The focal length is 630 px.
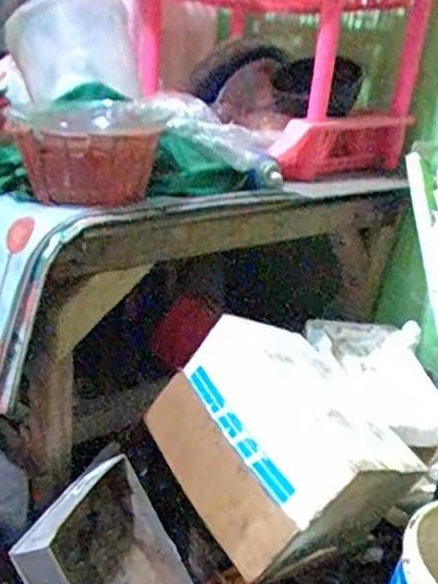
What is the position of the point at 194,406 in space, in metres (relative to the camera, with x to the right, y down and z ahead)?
(-0.031, 0.144, 0.792)

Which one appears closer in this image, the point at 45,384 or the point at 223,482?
the point at 223,482

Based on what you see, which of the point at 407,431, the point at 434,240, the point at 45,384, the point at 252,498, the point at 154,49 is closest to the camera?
the point at 252,498

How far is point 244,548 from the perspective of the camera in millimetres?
727

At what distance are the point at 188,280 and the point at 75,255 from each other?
0.22 m

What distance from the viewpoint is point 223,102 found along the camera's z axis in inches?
44.54

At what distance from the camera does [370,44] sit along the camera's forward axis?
3.835 ft

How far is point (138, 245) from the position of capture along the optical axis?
2.589ft

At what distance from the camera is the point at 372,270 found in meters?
1.15

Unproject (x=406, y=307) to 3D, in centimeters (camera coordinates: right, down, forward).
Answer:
(34.3, 2.8, 118.5)

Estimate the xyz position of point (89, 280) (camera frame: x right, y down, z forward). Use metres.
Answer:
(-0.158, -0.014, 0.768)

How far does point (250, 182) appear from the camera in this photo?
927mm

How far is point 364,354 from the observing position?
3.635ft

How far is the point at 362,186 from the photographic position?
42.57 inches

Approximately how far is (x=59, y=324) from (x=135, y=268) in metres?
0.12

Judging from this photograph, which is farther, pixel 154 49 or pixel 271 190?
pixel 154 49

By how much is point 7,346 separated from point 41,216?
15.9 cm

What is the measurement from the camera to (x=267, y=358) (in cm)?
78.8

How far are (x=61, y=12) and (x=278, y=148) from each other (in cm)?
41.9

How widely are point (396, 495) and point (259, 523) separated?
0.19 meters

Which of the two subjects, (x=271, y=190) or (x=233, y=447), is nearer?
(x=233, y=447)

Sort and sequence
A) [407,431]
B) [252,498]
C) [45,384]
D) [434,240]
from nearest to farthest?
[252,498] < [45,384] < [407,431] < [434,240]

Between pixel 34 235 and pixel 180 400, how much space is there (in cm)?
27.7
